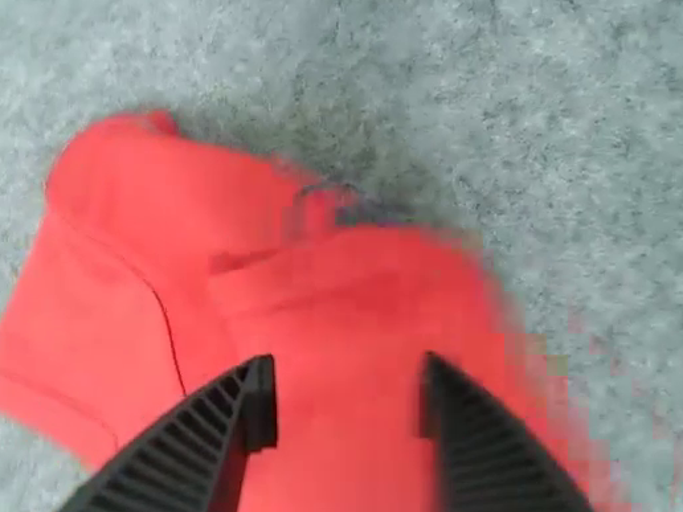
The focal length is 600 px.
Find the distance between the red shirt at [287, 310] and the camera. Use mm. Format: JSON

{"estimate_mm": 238}

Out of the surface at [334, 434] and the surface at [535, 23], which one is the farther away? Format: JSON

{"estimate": "surface at [535, 23]"}

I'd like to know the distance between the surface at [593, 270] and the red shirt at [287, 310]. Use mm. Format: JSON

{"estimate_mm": 124}

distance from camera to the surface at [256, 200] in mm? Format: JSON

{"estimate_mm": 252}

